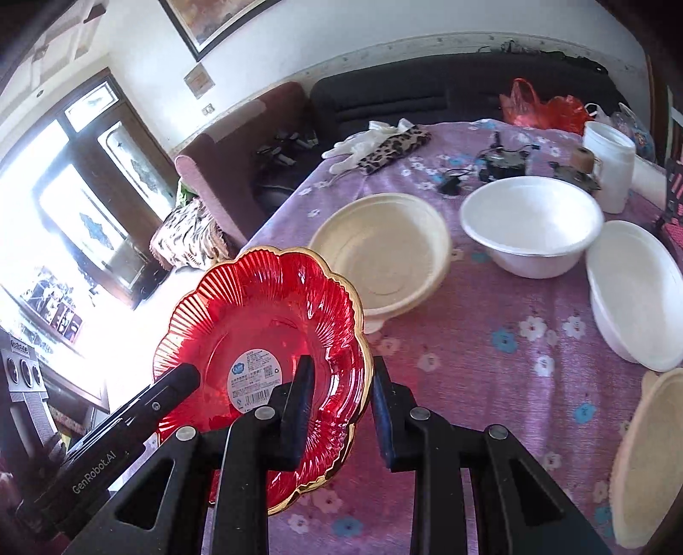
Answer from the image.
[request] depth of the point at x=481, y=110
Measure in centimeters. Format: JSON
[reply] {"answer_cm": 85.9}
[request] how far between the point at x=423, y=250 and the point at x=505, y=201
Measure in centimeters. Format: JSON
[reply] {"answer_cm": 11.8}
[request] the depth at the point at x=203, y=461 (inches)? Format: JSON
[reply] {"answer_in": 2.5}
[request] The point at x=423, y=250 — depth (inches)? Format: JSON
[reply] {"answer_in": 10.4}
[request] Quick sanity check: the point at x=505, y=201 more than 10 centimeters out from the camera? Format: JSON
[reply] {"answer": true}
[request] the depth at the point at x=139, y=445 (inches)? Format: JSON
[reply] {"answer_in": 3.2}
